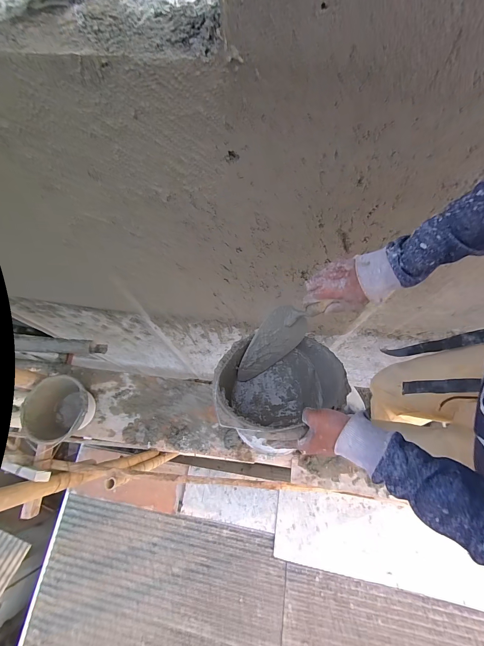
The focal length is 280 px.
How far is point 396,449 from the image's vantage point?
0.338 meters

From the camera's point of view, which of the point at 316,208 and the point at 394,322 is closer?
the point at 316,208

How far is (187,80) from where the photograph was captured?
440mm

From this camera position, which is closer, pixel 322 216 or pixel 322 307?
pixel 322 307

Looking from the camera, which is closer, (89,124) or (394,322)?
(89,124)

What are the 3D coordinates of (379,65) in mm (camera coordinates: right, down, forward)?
(195, -365, 397)

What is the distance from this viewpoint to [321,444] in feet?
1.316

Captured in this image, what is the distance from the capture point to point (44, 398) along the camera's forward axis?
3.533ft

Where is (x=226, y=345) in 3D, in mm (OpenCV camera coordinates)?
(-106, 151, 1861)

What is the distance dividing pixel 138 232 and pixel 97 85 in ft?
1.248

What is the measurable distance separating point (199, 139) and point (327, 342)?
119.5 centimetres

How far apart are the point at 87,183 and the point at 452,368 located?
88.7 centimetres

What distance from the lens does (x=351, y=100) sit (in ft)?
1.449

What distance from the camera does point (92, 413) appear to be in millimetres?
1159

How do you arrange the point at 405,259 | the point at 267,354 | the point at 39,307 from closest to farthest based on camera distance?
the point at 405,259, the point at 267,354, the point at 39,307

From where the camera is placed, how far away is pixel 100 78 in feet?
1.465

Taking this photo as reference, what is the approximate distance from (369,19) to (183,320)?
1253mm

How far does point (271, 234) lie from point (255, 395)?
0.430m

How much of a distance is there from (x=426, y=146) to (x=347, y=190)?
149 millimetres

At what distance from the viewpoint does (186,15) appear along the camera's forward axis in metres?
0.433

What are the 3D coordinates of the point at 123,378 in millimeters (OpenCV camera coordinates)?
(-511, 240, 1213)

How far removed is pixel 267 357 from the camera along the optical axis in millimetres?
583

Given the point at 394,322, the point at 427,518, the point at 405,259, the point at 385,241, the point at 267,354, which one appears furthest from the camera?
the point at 394,322
